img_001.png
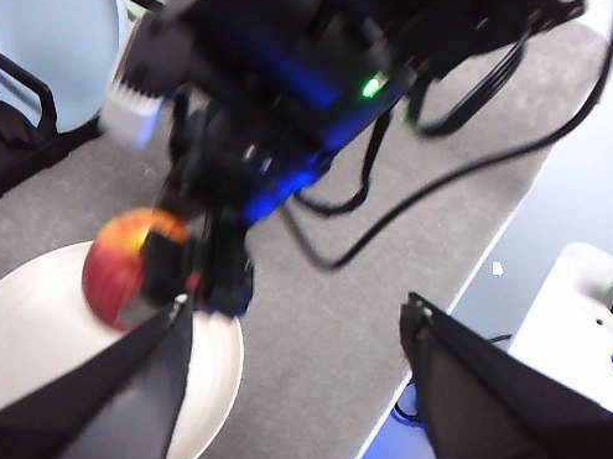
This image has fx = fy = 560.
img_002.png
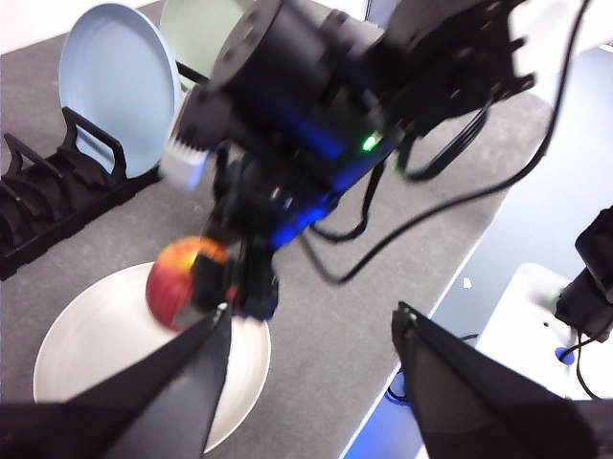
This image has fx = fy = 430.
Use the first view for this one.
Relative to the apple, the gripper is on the right.
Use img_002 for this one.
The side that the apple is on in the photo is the left.
